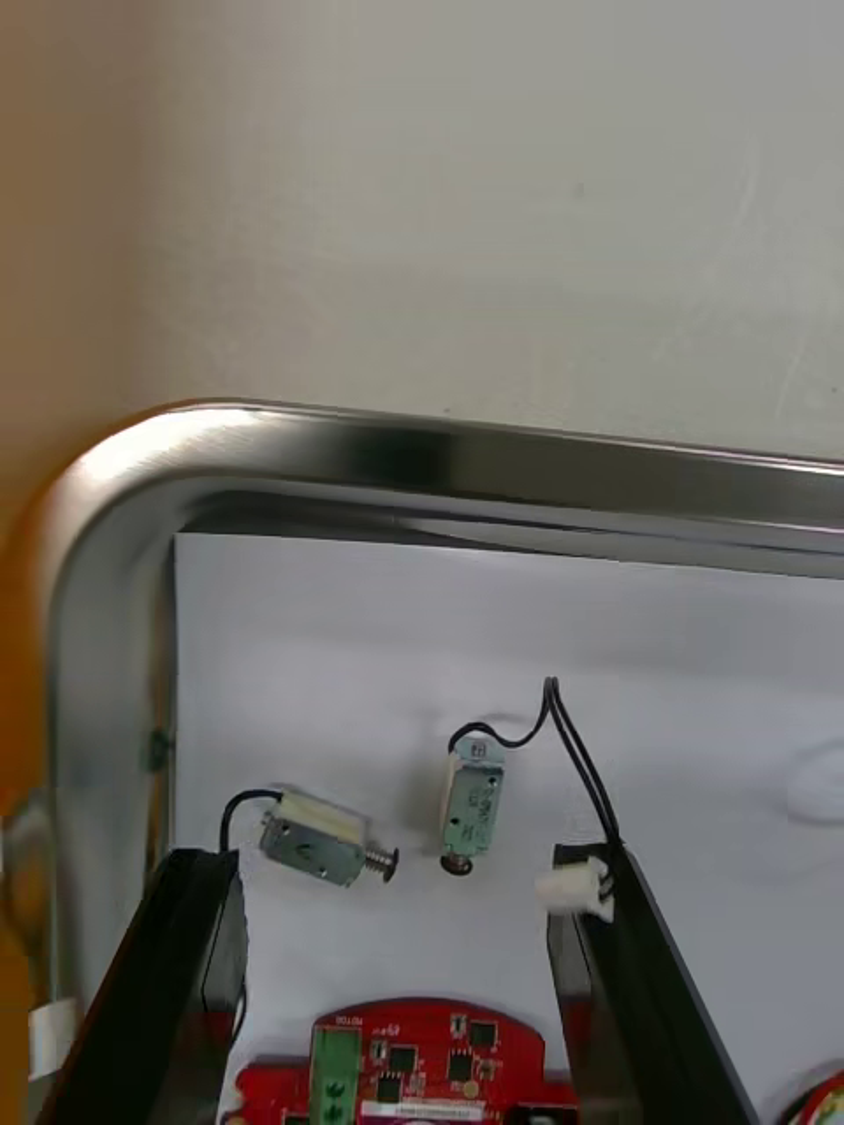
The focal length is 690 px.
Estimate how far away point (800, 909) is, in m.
0.158
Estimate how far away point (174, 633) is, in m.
0.140
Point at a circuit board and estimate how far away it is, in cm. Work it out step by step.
Position in the image: (382, 1060)
Endpoints: (255, 1061), (542, 1061)
Span in the image = 542 − 255 = 287 px
Real span ≈ 6.7 cm
Distance = focal length × real span ÷ span in the image = 690 × 6.7 ÷ 287 = 16.1 cm
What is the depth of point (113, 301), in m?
0.133
